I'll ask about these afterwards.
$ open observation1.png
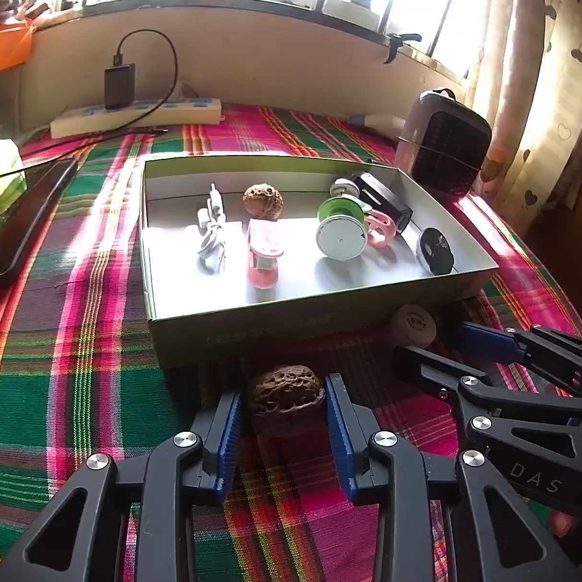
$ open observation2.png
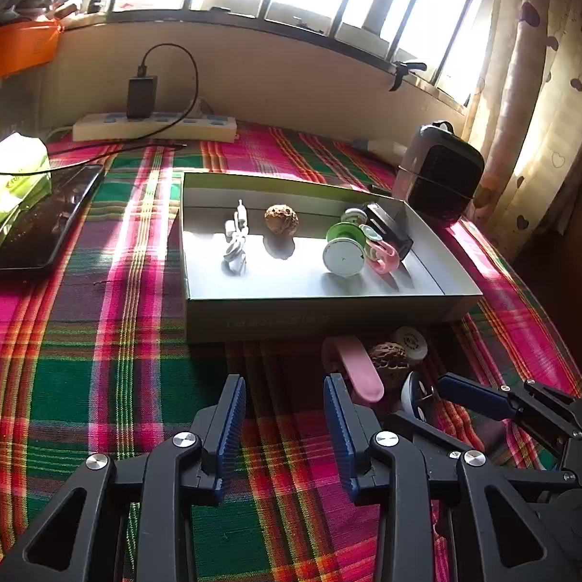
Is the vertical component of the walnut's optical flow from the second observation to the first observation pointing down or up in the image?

down

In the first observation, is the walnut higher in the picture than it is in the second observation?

no

